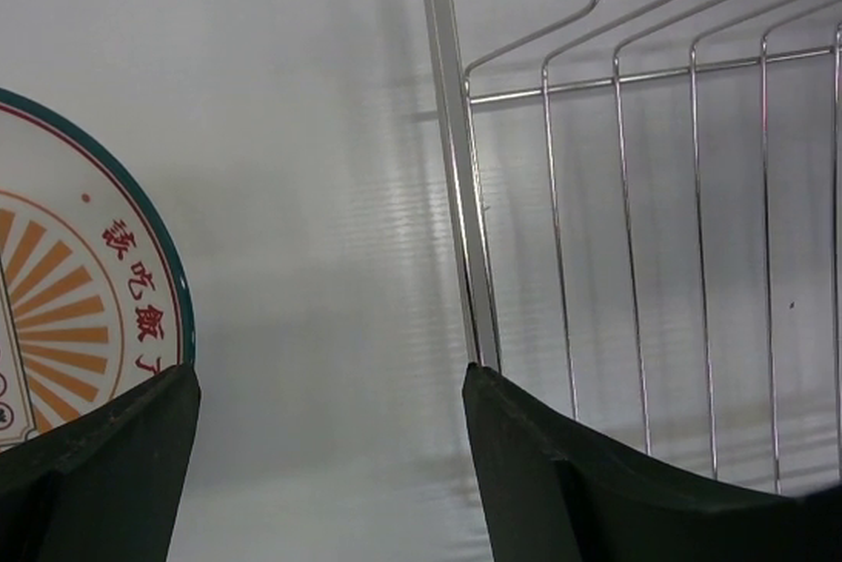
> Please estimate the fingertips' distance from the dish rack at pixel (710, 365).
21 cm
